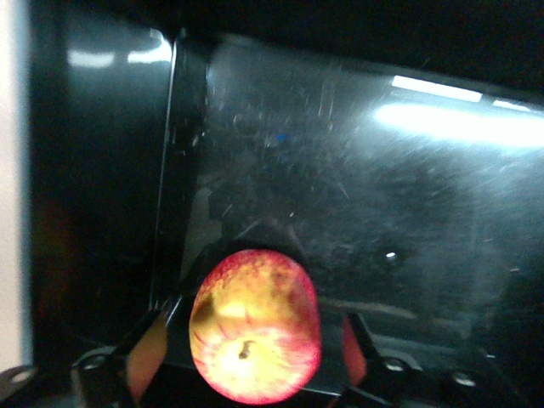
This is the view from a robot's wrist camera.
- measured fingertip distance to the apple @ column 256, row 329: 2.2 cm
